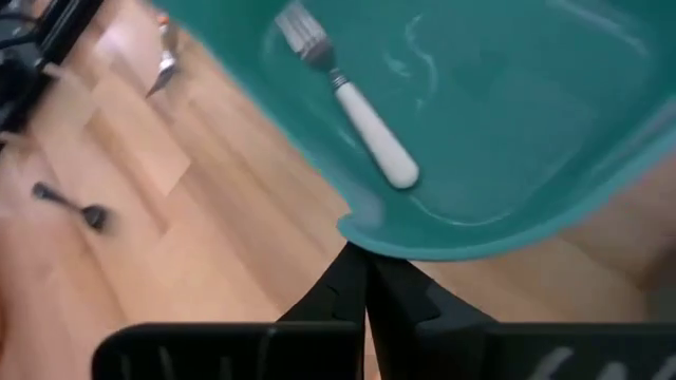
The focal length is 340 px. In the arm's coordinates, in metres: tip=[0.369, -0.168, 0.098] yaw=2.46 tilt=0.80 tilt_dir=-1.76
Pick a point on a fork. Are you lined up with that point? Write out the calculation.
Fork: at (407, 170)
Where the gripper would land if lowered straight down: (431, 274)
Offset right in the image ≈ -0.004 m
Offset up in the image ≈ 0.054 m
Image right, in the arm's axes = (cos(yaw), sin(yaw)) = (cos(2.46), sin(2.46)) = (-0.777, 0.630)
Image up, in the arm's axes = (-sin(yaw), cos(yaw)) = (-0.630, -0.777)
Move = offset right * image right + offset up * image up = -0.004 * (-0.777, 0.630) + 0.054 * (-0.630, -0.777) = (-0.031, -0.044) m
Target = tip + move = (0.369, -0.168) + (-0.031, -0.044) = (0.338, -0.212) m
Distance to move = sqrt((-0.031)^2 + (-0.044)^2) = 0.054 m
Lined up (within 0.02 m)? 0.054 >= 0.02, so no
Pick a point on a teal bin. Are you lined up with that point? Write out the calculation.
Teal bin: at (518, 89)
Where the gripper would land if lowered straight down: (431, 274)
Offset right in the image ≈ 0.057 m
Offset up in the image ≈ 0.094 m
Image right, in the arm's axes = (cos(yaw), sin(yaw)) = (cos(2.46), sin(2.46)) = (-0.777, 0.630)
Image up, in the arm's axes = (-sin(yaw), cos(yaw)) = (-0.630, -0.777)
Move = offset right * image right + offset up * image up = 0.057 * (-0.777, 0.630) + 0.094 * (-0.630, -0.777) = (-0.104, -0.037) m
Target = tip + move = (0.369, -0.168) + (-0.104, -0.037) = (0.265, -0.205) m
Distance to move = sqrt((-0.104)^2 + (-0.037)^2) = 0.110 m
Lined up (within 0.02 m)? 0.110 >= 0.02, so no
